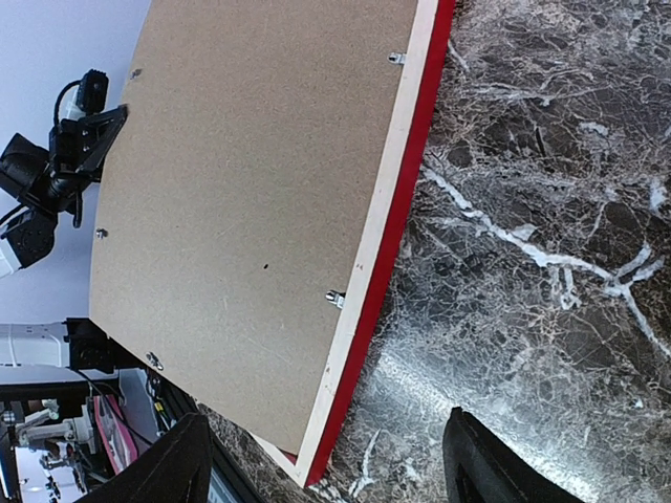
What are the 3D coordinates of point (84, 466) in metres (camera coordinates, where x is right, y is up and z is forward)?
(-2.334, -2.072, 2.491)

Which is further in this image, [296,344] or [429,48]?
[296,344]

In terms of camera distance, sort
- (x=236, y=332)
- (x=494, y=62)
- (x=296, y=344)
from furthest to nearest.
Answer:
(x=236, y=332) > (x=296, y=344) > (x=494, y=62)

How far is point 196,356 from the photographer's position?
0.29 metres

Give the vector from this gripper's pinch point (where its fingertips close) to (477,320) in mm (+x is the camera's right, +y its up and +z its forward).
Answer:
(83, 14, 91)

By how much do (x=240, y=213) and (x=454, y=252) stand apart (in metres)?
0.16

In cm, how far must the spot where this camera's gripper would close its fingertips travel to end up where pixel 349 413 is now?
16.6

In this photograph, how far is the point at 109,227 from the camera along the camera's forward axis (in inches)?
13.12

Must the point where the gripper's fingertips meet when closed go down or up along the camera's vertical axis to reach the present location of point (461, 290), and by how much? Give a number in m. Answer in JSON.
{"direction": "up", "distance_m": 0.030}

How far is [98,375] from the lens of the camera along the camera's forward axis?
2.356 ft

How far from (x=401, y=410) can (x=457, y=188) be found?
5.65 inches

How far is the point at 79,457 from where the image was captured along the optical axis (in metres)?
2.51

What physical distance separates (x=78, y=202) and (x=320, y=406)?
0.39 metres

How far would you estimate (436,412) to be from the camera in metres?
0.20

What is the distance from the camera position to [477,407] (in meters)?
0.18

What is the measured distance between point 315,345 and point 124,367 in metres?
0.45

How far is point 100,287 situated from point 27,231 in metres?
0.15

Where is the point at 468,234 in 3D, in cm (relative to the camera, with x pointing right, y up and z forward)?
(8.0, 1.0, 19.1)

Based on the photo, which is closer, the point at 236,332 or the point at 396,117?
the point at 396,117

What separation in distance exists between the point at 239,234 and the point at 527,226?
0.20 meters

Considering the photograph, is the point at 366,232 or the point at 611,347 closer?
the point at 611,347

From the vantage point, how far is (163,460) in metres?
0.07

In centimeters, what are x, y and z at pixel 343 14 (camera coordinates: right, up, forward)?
(1.3, 17.3, 22.2)

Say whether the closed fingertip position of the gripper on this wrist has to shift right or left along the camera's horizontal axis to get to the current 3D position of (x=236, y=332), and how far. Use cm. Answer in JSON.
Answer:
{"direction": "left", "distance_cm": 7.1}

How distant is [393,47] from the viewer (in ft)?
0.69

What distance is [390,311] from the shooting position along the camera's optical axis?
0.23m

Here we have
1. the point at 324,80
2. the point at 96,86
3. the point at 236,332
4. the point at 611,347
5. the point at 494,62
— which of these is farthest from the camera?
the point at 96,86
